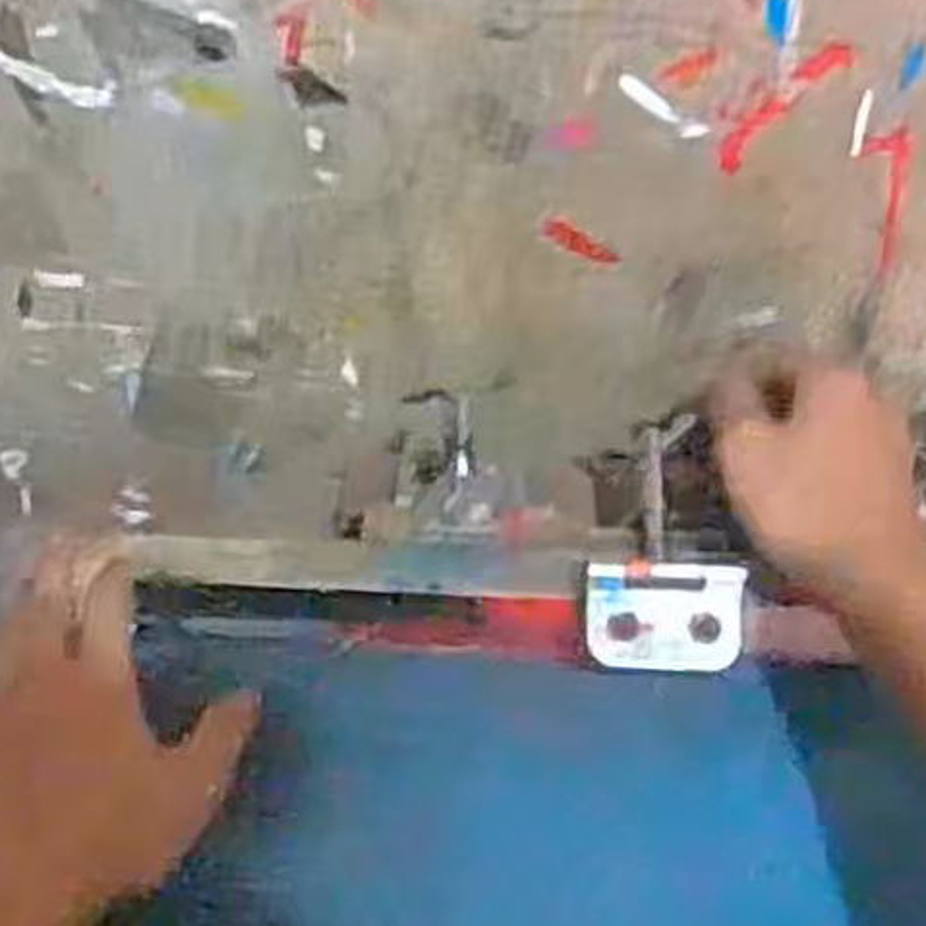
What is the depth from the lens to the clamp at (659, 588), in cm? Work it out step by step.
Opposite edges: (664, 430), (664, 675)
True size parallel to the image plane ≈ 9.8 cm
Size in pixels = 675 − 430 = 245 px
Focal length ≈ 1450 px
Distance from the camera = focal length × true size ÷ size in pixels = 1450 × 9.8 ÷ 245 = 58.0 cm
